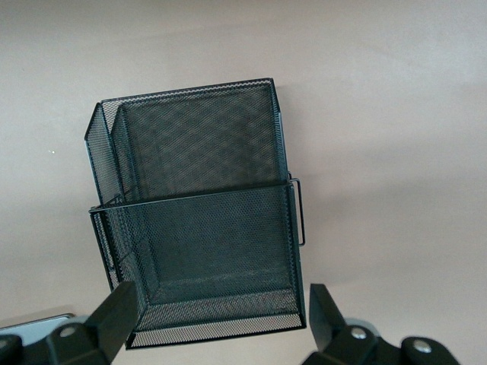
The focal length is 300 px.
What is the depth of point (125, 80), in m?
0.468
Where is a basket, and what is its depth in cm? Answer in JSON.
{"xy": [195, 217], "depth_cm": 51.2}
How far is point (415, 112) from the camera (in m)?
0.484
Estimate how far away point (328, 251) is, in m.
0.532
